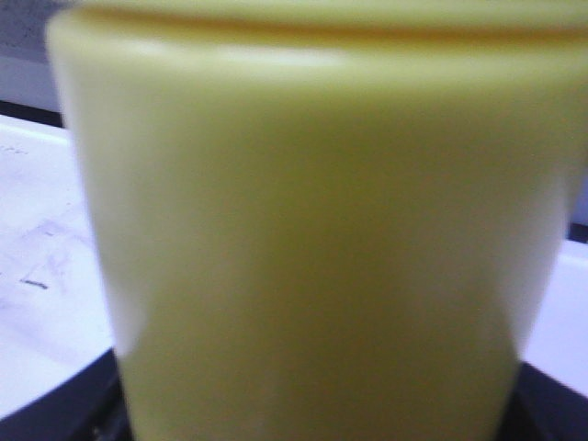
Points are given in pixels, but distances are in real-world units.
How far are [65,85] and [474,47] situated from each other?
12.4 centimetres

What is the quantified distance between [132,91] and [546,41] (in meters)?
0.107

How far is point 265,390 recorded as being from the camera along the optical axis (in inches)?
1.95

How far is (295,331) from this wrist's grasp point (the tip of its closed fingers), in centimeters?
7.0

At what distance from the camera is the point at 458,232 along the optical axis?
6.7 cm

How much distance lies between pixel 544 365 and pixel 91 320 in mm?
198

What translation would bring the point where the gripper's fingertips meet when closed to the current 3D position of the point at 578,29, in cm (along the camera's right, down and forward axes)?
(8.0, -8.4, 1.5)

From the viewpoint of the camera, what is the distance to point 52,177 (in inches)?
11.31

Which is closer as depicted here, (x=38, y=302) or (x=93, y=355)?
(x=93, y=355)

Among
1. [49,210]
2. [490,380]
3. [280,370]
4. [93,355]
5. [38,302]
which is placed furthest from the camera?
[49,210]

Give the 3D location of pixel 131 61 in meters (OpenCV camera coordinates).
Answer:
(-0.029, -0.027, 0.082)

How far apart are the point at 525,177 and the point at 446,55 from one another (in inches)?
1.34

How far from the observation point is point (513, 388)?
0.235ft

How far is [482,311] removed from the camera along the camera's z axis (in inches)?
3.41

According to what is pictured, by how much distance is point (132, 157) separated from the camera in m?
0.068

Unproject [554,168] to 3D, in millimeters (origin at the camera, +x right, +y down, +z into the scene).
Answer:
(68, -11, 117)

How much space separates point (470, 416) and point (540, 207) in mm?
70

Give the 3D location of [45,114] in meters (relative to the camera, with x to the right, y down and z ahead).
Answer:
(-0.188, -0.073, 0.349)

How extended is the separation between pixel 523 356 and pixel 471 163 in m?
0.158

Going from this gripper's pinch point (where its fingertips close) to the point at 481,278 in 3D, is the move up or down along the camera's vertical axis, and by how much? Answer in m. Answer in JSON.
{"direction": "up", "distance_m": 0.019}

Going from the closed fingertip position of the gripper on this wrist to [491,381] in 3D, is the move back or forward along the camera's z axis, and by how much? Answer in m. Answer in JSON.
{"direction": "back", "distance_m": 0.042}

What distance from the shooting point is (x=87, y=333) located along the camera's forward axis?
0.193 metres

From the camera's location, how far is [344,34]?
3.31 inches

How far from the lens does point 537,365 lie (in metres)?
0.198

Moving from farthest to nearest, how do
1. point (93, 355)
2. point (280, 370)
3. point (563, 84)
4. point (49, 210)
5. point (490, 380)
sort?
point (49, 210)
point (93, 355)
point (563, 84)
point (490, 380)
point (280, 370)

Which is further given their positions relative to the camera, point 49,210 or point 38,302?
point 49,210

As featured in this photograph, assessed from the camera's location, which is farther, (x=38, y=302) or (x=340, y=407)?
(x=38, y=302)
